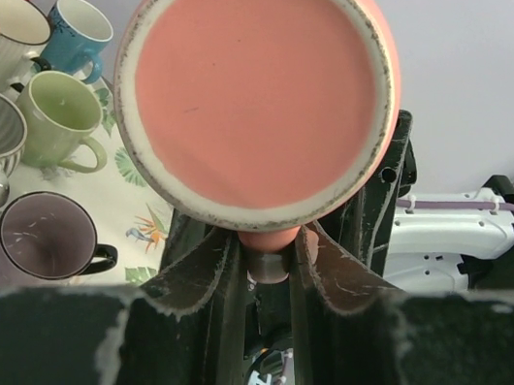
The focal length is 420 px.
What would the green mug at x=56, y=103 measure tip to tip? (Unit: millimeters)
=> 117
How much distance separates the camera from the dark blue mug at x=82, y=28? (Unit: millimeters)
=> 584
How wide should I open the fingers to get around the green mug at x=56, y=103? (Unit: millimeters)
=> 81
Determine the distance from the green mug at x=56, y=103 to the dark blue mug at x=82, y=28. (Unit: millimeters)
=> 128
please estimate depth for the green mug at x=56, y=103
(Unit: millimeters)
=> 523
